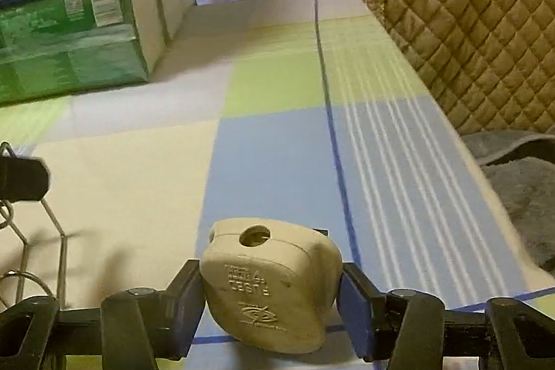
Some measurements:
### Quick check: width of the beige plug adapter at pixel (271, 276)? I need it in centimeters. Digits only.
4.0

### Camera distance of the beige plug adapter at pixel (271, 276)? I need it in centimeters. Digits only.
12.3

